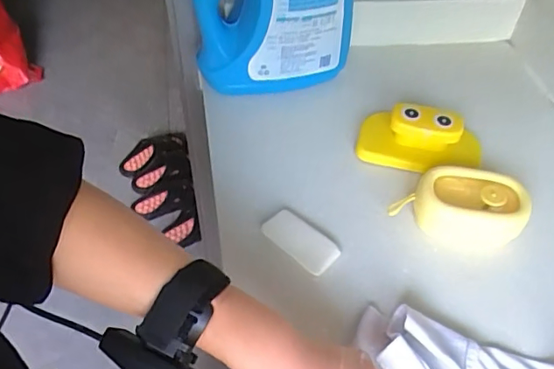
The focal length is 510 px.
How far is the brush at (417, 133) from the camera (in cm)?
55.2
